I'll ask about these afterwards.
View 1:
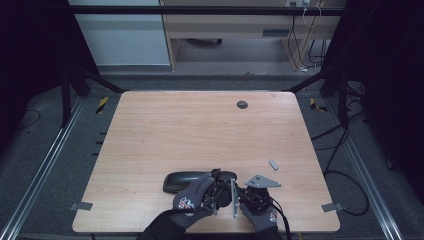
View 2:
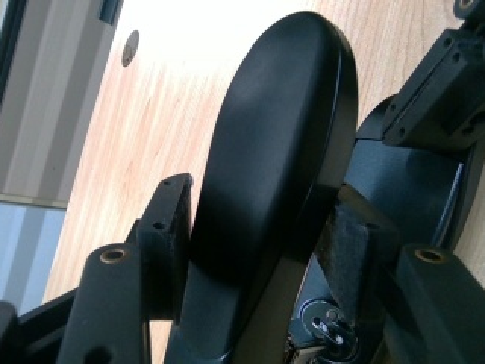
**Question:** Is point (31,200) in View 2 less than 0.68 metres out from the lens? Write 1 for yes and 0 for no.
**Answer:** 0

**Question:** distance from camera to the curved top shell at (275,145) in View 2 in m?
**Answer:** 0.070

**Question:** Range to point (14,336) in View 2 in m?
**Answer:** 0.051

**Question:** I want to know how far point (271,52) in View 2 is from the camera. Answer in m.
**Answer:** 0.075

